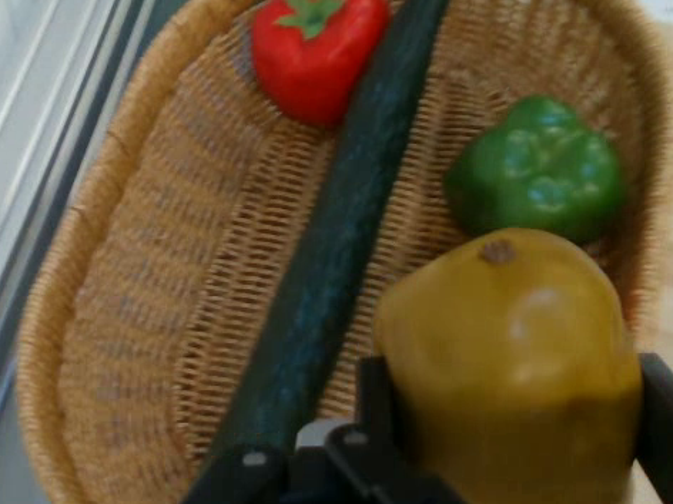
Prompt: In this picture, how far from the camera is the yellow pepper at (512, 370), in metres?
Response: Maybe 0.157 metres.

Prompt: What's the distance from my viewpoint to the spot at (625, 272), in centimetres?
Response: Looks like 36.6 centimetres.

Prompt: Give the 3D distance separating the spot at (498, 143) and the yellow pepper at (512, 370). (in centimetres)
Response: Around 22.7 centimetres, point to point.

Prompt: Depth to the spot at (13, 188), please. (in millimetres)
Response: 548 millimetres from the camera.

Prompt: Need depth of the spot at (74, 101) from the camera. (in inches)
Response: 22.8 inches from the camera.

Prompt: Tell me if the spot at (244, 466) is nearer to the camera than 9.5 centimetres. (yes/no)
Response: No

